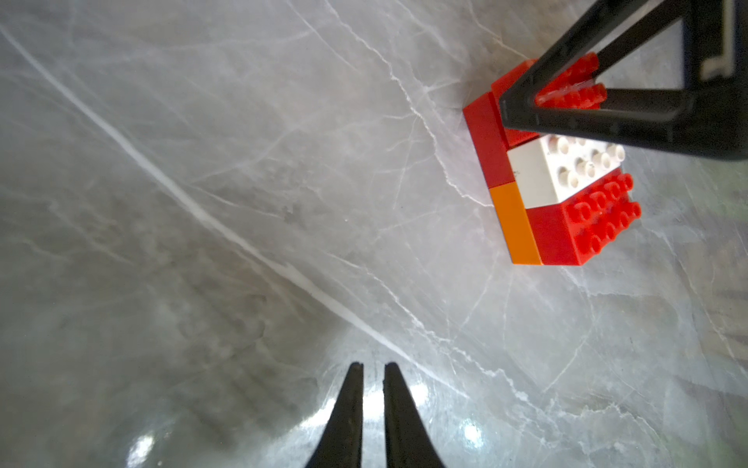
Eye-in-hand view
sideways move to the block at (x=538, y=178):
87 mm to the right
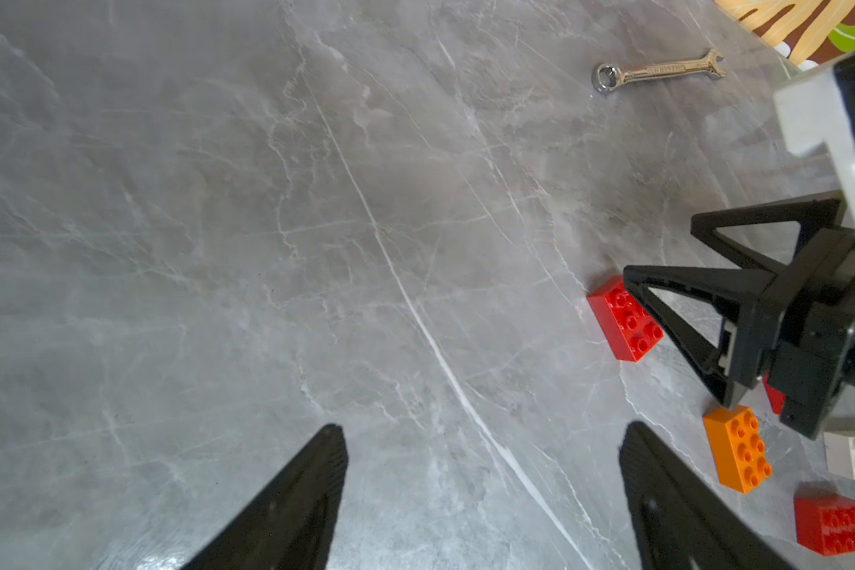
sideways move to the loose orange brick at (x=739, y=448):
193 mm to the right
